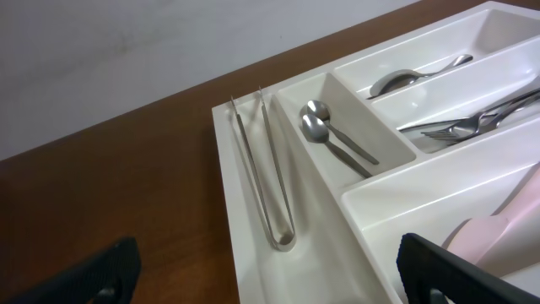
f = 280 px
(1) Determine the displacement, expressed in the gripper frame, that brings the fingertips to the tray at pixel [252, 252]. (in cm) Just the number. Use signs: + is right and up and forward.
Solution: [-1.3, -8.6, 8.1]
